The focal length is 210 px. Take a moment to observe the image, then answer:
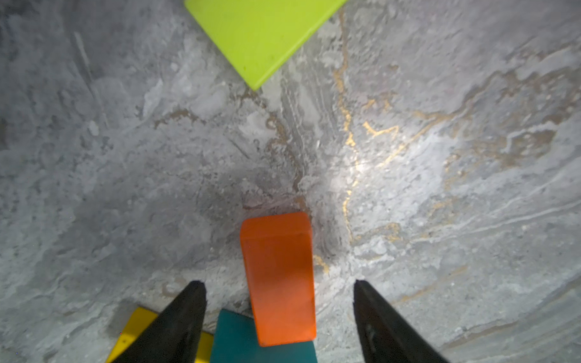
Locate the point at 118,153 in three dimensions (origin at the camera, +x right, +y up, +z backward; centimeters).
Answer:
(-6.9, 1.0, -8.3)

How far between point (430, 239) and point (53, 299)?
19.3cm

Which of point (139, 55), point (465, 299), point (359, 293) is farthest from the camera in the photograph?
point (465, 299)

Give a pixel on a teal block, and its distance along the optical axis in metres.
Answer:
[237,350], 0.103 metres

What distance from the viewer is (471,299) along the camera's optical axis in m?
0.132

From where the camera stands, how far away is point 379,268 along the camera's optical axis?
117 mm

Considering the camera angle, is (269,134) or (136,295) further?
(136,295)

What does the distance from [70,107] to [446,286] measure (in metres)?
0.194

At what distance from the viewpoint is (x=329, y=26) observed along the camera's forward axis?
73 millimetres

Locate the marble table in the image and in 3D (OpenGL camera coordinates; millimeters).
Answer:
(443, 157), at (66, 10, -97)

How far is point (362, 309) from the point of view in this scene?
0.306 ft

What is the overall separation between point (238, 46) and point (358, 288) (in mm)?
98

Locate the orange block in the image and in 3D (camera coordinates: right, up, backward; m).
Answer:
[277, 256], at (-0.005, -0.028, -0.087)

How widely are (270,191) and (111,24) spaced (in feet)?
0.259

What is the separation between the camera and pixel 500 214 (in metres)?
0.111

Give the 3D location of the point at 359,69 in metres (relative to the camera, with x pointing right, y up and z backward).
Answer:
(0.025, 0.039, -0.080)

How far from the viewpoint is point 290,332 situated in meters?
0.104

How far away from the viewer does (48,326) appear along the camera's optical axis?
0.365ft

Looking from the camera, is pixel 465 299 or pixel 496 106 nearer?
pixel 496 106

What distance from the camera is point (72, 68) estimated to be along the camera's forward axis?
0.231 ft
